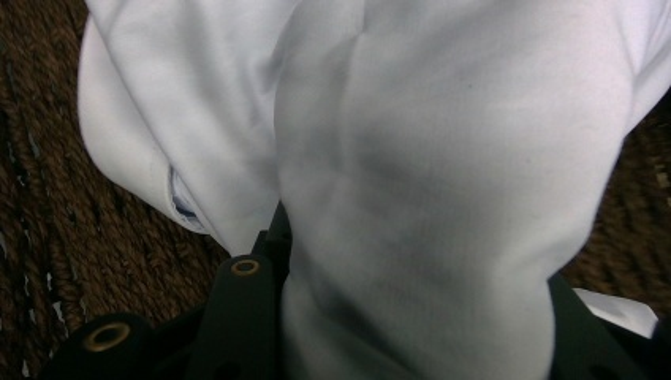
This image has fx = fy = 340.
Query: Give me the range from the camera to point <249, 304>. Roughly is fine.
Result: 0.07 m
Query: Depth to point <629, 179>, please. Roughly is fine.
Result: 0.15 m
Query: Report the depth value at the brown wicker basket at <97, 238>. Roughly is fine.
Result: 0.14 m
Query: What's the camera depth reading for point <127, 254>? Roughly is fine.
Result: 0.14 m
